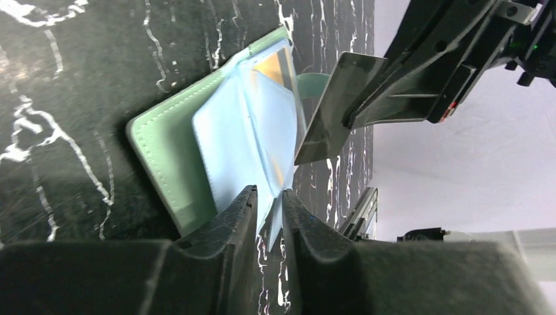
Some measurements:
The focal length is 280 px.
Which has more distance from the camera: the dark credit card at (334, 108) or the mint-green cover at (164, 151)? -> dark credit card
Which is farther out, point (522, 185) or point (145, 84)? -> point (522, 185)
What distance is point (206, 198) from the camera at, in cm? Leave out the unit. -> 14
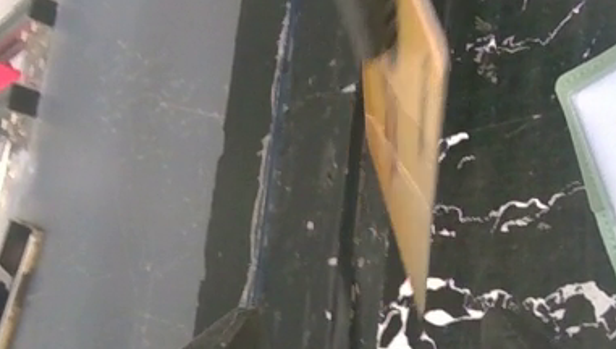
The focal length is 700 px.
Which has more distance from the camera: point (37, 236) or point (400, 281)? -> point (37, 236)
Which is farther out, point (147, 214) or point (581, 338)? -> point (147, 214)
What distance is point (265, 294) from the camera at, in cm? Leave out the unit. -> 39
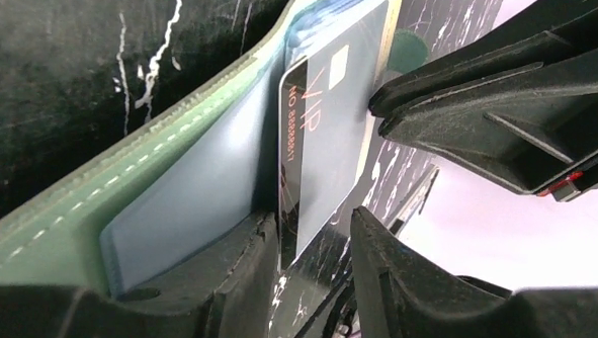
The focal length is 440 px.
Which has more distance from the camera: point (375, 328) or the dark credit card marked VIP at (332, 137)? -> dark credit card marked VIP at (332, 137)
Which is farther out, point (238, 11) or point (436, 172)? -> point (436, 172)
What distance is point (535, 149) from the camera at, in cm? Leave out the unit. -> 18
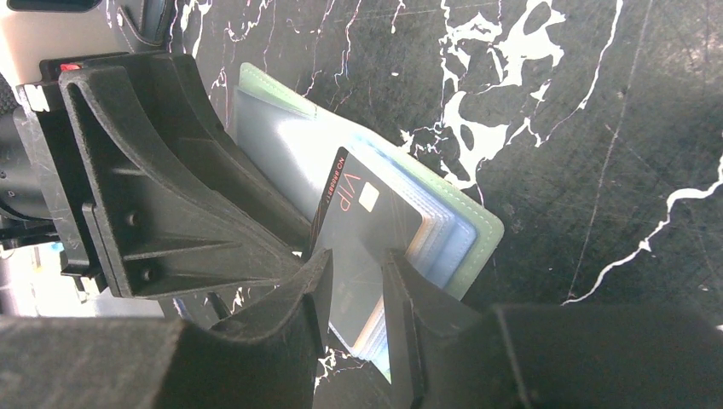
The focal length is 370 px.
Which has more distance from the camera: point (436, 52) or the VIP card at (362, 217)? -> VIP card at (362, 217)
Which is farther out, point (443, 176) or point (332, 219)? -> point (332, 219)
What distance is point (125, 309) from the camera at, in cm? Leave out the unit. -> 61
